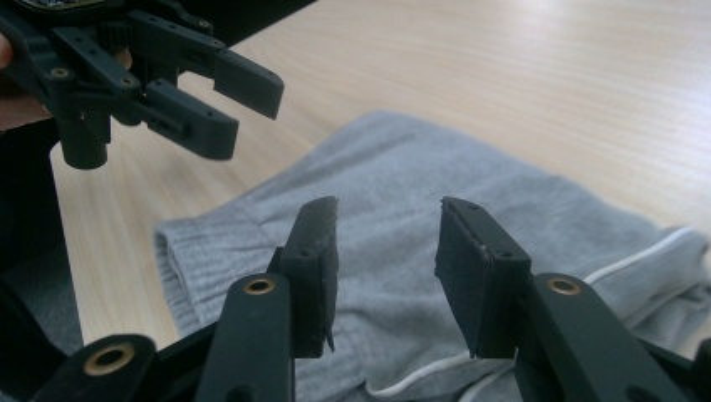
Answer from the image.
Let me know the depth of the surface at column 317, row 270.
2.8 inches
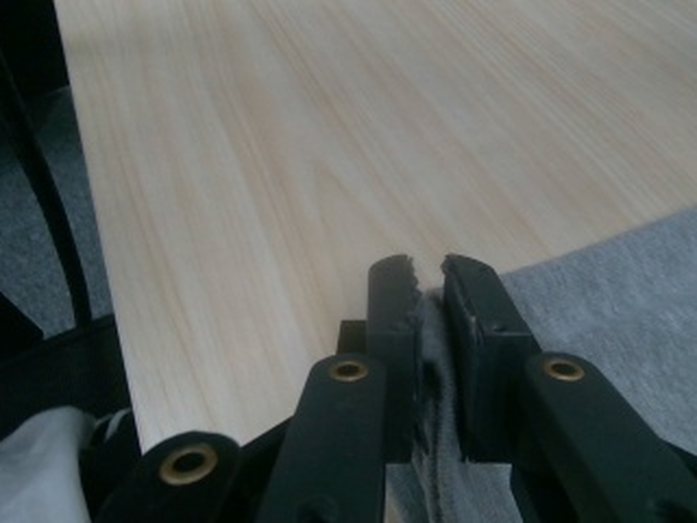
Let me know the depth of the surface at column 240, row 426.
4.3 inches
